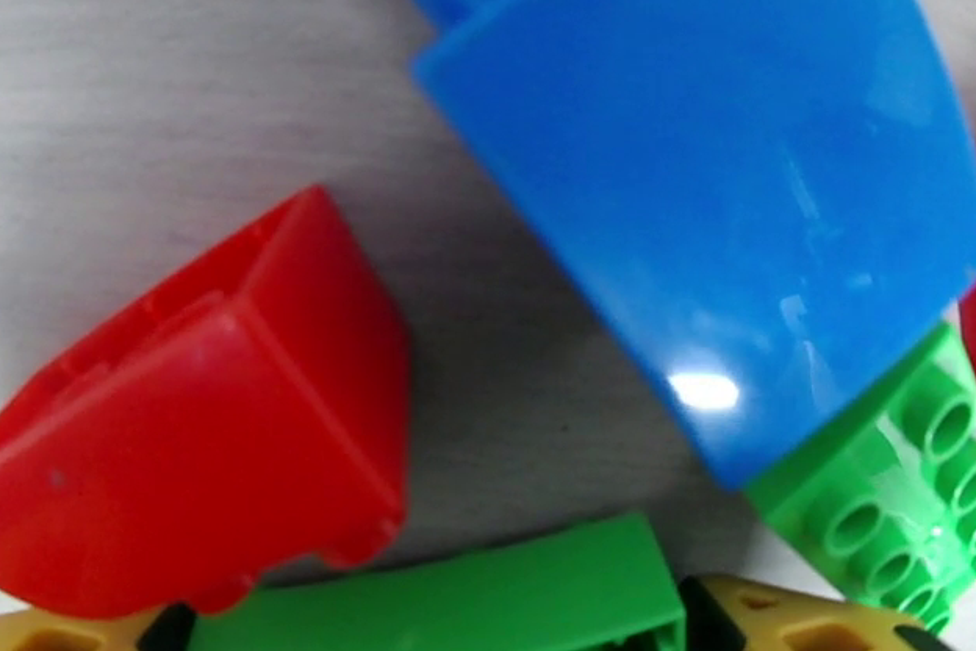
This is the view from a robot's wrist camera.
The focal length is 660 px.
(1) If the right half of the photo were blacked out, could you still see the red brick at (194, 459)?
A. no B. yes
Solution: B
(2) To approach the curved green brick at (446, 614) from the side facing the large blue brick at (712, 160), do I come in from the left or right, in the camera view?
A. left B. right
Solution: B
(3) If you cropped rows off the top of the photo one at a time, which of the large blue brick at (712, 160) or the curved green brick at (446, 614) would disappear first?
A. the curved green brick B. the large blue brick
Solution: B
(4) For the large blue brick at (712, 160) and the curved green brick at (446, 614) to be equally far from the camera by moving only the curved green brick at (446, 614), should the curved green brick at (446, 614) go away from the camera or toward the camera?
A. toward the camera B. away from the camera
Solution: A
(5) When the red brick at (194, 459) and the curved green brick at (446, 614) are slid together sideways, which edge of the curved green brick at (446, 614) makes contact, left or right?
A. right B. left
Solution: B
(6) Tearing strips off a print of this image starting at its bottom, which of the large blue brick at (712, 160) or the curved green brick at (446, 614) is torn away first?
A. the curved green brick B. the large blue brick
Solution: A
